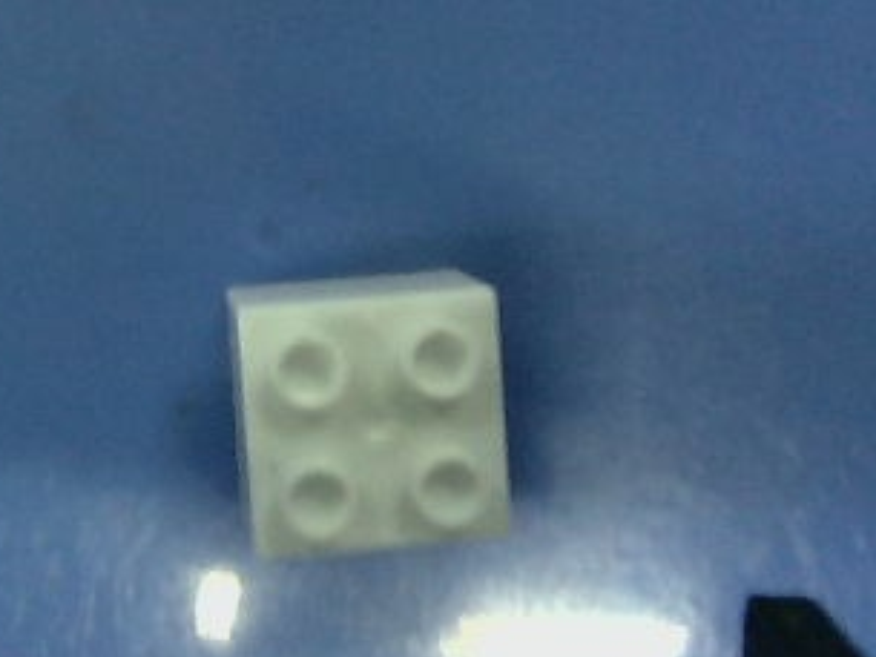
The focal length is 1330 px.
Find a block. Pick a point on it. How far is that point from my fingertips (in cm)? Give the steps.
Where the fingertips would meet: pixel (343, 616), depth: about 16.0 cm
Block: pixel (369, 377), depth: about 18.7 cm
Forward = object depth - fingertip depth = 18.7 - 16.0 = 2.7 cm
Right of the fingertips: about 0.6 cm
Down from the fingertips: about -2.4 cm
Straight-line distance = sqrt(forward^2 + right^2 + down^2) = sqrt(2.7^2 + 0.6^2 + (-2.4)^2) = 3.7 cm
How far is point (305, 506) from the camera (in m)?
0.185
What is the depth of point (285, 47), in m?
0.202
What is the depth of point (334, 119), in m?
0.203
